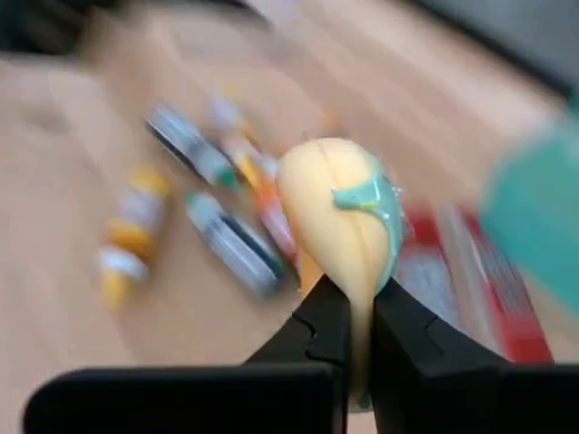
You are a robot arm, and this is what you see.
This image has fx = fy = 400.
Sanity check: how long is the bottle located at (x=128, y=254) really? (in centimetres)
Approx. 12 centimeters.

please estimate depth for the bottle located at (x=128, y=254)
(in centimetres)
Approx. 30 centimeters.

